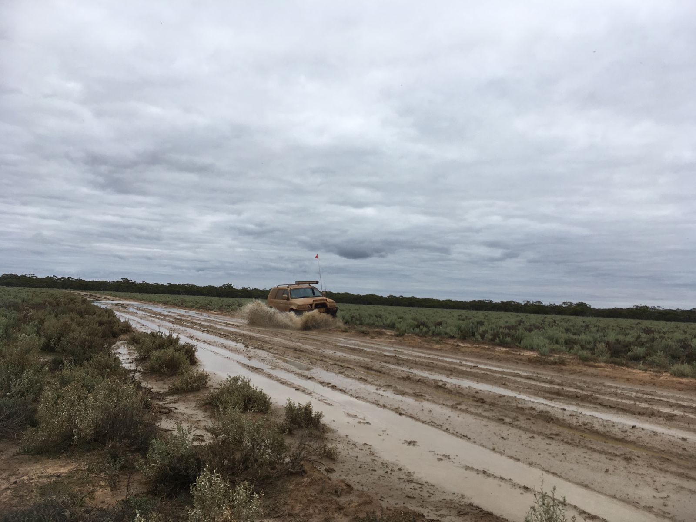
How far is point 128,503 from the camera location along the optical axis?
3.55 m

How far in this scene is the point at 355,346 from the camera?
14.9 metres

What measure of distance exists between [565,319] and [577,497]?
1359 inches

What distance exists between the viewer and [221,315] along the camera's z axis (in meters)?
31.0

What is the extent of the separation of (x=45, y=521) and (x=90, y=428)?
211cm

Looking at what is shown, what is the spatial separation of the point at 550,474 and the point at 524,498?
30.4 inches

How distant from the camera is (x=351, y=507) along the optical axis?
381cm

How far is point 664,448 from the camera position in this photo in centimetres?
564

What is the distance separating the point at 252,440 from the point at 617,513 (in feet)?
12.1

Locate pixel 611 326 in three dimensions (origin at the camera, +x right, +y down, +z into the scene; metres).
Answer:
(16.38, 4.07, 26.05)

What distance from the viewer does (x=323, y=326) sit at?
2214 cm

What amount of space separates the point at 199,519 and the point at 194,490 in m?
0.67

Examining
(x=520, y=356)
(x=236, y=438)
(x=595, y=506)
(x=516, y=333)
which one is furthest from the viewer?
(x=516, y=333)

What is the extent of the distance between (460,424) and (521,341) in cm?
1181

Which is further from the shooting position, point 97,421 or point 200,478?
point 97,421

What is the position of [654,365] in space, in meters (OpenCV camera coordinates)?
(9.44, 3.22, 12.88)

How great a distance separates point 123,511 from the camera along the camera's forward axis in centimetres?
340

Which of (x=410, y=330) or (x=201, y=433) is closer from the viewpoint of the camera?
(x=201, y=433)

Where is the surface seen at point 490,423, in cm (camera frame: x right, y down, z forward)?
(224, 255, 656)

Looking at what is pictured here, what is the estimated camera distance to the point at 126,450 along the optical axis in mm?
4797

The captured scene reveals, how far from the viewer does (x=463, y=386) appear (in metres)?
9.02

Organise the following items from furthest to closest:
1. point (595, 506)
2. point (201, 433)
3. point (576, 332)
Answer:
point (576, 332)
point (201, 433)
point (595, 506)

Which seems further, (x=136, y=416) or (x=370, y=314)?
(x=370, y=314)
